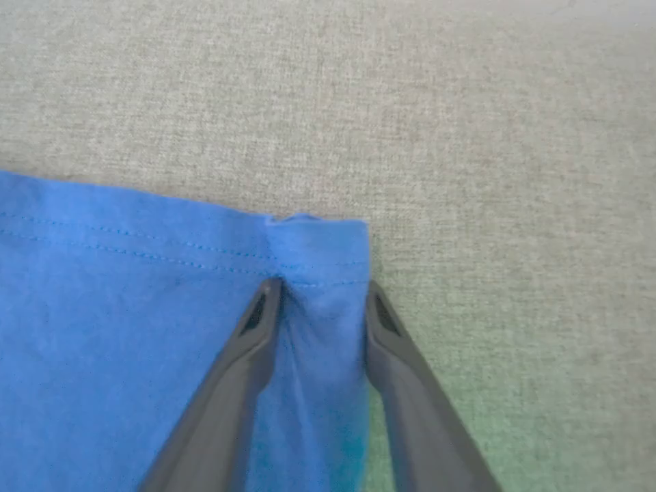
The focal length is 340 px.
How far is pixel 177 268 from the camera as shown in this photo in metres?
0.10

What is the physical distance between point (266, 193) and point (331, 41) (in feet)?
0.22

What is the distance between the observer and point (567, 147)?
0.409 ft

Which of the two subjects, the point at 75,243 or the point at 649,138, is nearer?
the point at 75,243

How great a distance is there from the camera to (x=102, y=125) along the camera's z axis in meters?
0.11

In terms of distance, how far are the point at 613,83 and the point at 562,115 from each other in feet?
0.11

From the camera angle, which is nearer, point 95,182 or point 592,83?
point 95,182

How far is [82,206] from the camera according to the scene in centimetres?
10.3

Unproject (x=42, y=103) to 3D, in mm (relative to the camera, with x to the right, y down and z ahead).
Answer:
(-97, -48, 109)

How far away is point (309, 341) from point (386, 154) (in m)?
0.07

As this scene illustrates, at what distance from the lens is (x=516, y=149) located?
0.12 metres

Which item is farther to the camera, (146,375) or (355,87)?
(355,87)

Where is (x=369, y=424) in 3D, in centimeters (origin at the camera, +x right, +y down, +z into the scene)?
(1.2, 5.1, 9.7)

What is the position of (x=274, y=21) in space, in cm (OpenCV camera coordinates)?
(-2.1, -8.7, 12.8)

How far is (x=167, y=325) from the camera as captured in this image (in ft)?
0.33

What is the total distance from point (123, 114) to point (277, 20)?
68mm

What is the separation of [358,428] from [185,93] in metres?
0.12

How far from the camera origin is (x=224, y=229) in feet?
0.35

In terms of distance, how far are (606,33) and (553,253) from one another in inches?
4.50

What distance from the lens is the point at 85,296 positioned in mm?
99

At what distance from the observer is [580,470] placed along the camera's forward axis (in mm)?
97
